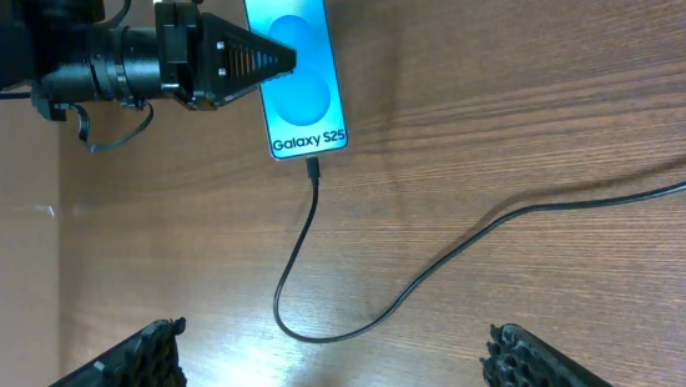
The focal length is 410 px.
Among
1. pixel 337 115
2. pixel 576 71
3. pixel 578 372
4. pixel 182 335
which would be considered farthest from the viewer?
pixel 182 335

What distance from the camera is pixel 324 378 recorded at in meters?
0.409

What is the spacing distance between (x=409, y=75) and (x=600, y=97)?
0.150 m

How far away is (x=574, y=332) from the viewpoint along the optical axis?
28.4cm

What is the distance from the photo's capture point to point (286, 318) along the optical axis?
1.452 ft

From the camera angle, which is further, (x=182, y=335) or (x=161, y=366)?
(x=182, y=335)

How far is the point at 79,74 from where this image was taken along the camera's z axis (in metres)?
0.302

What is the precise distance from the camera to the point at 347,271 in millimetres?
398

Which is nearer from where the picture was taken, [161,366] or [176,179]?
[161,366]

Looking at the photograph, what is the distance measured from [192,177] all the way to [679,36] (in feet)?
1.711

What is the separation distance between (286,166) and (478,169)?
0.697 feet

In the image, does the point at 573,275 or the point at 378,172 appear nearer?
the point at 573,275

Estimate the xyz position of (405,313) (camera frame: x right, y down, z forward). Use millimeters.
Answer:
(56, 107, 360)

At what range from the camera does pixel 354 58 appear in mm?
405

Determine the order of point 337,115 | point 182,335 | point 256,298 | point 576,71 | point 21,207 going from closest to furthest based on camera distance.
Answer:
point 576,71 < point 337,115 < point 256,298 < point 182,335 < point 21,207

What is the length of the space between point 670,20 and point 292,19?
0.268 metres

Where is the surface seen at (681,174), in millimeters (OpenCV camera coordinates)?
(209, -12, 255)

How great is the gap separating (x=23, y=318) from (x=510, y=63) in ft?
3.044

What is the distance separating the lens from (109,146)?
663 mm

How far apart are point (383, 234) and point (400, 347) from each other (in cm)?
10.2

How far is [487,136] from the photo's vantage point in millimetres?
325

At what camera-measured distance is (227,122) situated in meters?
0.518

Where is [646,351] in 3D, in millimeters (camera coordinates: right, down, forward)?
(193, 100, 261)
